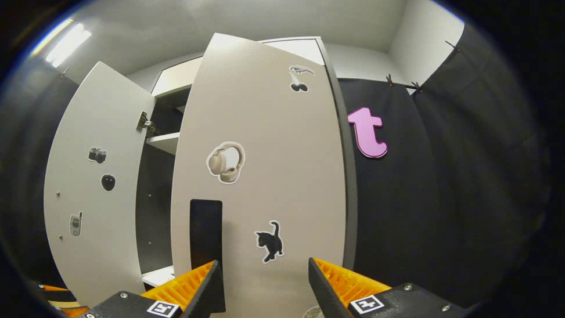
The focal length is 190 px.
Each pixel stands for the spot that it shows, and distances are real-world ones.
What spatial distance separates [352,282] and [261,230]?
0.157 meters

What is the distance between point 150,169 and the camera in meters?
0.448

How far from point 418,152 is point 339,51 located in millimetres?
1637

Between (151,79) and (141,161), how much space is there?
86.89 inches

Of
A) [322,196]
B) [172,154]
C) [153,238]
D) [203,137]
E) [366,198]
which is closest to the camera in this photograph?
[203,137]

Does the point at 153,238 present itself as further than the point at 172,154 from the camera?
No

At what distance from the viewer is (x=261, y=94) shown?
0.922 ft

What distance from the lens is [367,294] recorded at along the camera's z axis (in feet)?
0.240

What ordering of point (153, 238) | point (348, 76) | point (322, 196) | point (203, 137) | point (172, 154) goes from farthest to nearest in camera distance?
point (348, 76), point (172, 154), point (153, 238), point (322, 196), point (203, 137)

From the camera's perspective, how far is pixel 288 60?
0.335m

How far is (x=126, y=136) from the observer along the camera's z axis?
0.350m

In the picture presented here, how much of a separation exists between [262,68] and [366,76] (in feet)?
5.595

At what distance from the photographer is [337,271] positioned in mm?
111

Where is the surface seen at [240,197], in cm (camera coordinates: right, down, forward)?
(-5.4, 5.6, 22.8)

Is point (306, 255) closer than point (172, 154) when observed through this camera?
Yes

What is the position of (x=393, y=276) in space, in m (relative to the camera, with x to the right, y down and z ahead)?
(0.529, 0.568, 0.556)

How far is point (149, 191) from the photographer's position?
1.422 feet

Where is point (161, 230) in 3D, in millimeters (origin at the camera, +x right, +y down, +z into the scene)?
(-382, 252, 456)

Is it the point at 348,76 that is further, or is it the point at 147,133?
the point at 348,76

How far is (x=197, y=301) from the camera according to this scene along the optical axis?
6.9cm

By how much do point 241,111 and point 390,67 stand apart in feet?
6.986

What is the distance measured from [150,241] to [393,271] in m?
0.968

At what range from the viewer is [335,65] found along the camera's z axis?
1.620 m
